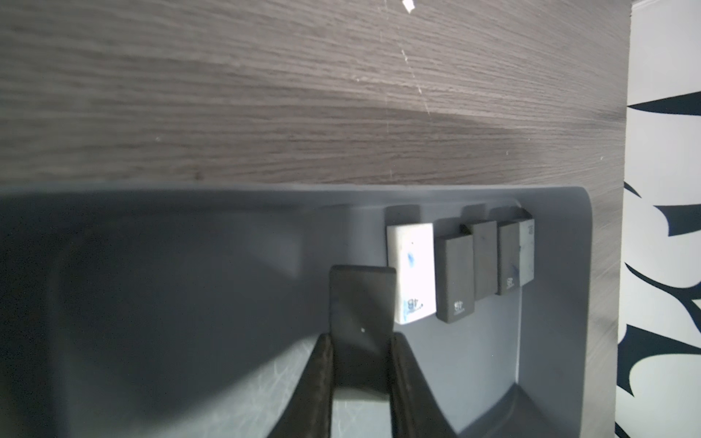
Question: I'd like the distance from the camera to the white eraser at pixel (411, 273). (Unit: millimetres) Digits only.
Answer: 119

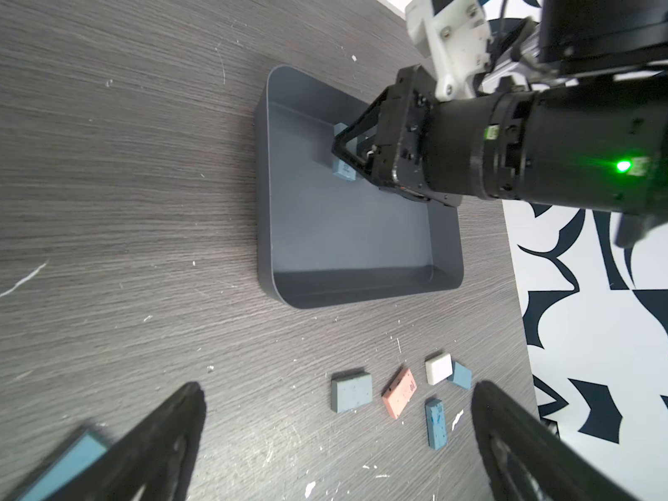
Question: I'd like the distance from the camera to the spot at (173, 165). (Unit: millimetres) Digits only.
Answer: 203

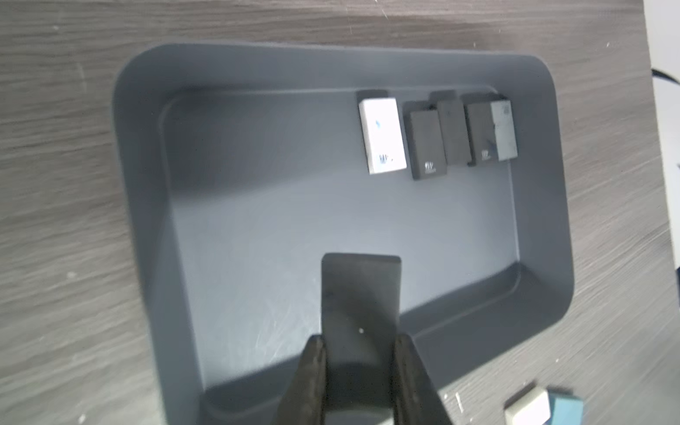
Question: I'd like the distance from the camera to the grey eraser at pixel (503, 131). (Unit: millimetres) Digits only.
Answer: 230

